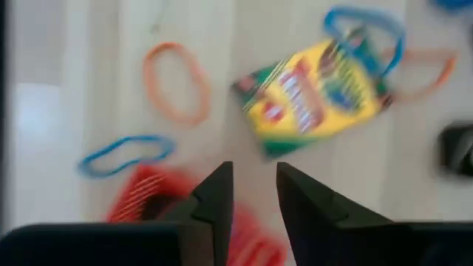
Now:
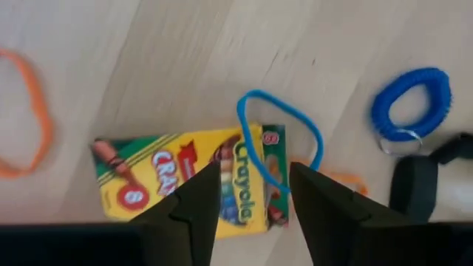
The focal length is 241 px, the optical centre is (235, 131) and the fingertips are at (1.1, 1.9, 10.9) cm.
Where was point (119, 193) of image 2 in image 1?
[261, 112]
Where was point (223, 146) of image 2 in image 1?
[325, 54]
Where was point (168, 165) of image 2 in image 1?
[290, 80]
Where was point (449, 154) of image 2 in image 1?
out of view
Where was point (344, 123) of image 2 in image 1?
[410, 11]
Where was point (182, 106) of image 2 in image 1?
[286, 37]
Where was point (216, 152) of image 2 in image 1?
[321, 60]
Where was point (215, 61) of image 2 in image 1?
out of view
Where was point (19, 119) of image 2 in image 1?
[185, 87]
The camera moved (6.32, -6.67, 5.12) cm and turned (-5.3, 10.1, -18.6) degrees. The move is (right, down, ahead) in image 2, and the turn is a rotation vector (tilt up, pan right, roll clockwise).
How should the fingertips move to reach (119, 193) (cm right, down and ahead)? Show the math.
Same point in image 1: (261, 112)
Lens distortion: small
Corrected for the turn = (261, 112) rotated by (5.3, -10.1, 18.6) degrees = (227, 92)
Disparity in x = 227 - 119 = 108 px
Pixels from centre = 227 - 235 = -8 px
Depth = (focal length * move right - pixels from centre * move ahead) / disparity = (241 * 6.32 - (-8) * 5.12) / 108 = (1523.12 - (-40.96)) / 108 = 1564.08 / 108 = 14.5 cm
Right of the camera = (x - centre x) * depth / focal length = (119 - 235) * 14.5 / 241 = -7.0 cm
Down from the camera = (y - centre y) * depth / focal length = (193 - 131) * 14.5 / 241 = 3.7 cm
From the fingertips = (right, down, depth) - fingertips = (-7.0, 3.7, 14.5) - (1.1, 1.9, 10.9) = (-8.1, 1.8, 3.6) cm
Would the fingertips close on that exact spot? no
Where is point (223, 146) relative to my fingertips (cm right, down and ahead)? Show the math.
Same point in image 1: (325, 54)
Lens distortion: small
Corrected for the turn = (325, 54) rotated by (5.3, -10.1, 18.6) degrees = (304, 60)
Disparity in y = 60 - 146 = -86 px
Pixels from centre = 60 - 131 = -71 px
Depth = (focal length * move down - pixels from centre * move ahead) / disparity = (241 * (-6.67) - (-71) * 5.12) / (-86) = (-1607.47 - (-363.52)) / (-86) = -1243.95 / (-86) = 14.5 cm
Right of the camera = (x - centre x) * depth / focal length = (223 - 235) * 14.5 / 241 = -0.7 cm
Down from the camera = (y - centre y) * depth / focal length = (146 - 131) * 14.5 / 241 = 0.9 cm
From the fingertips = (right, down, depth) - fingertips = (-0.7, 0.9, 14.5) - (1.1, 1.9, 10.9) = (-1.8, -1.0, 3.6) cm
Would the fingertips close on that exact spot? no
